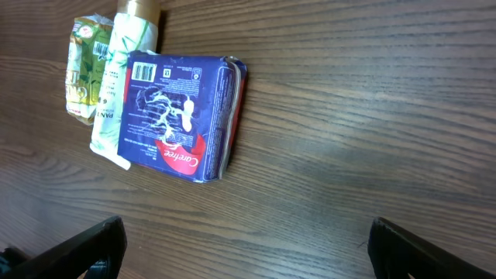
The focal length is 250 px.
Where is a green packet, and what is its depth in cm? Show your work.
Location: (91, 29)
Opposite edges: (74, 116), (94, 15)
Size in pixels = √((94 - 74)² + (116 - 15)²) = 103 px
Physical size ≈ 13.2 cm
Distance = focal length · physical size / size in pixels = 250 · 13.2 / 103 = 32.0 cm
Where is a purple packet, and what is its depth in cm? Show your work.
Location: (183, 91)
Opposite edges: (174, 175), (188, 57)
Size in pixels = √((188 - 174)² + (175 - 57)²) = 119 px
Physical size ≈ 11.7 cm
Distance = focal length · physical size / size in pixels = 250 · 11.7 / 119 = 24.6 cm
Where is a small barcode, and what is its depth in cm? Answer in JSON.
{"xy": [143, 69], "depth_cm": 25.9}
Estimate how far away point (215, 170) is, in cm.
24.5
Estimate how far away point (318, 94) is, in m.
0.248
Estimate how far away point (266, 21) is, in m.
0.269
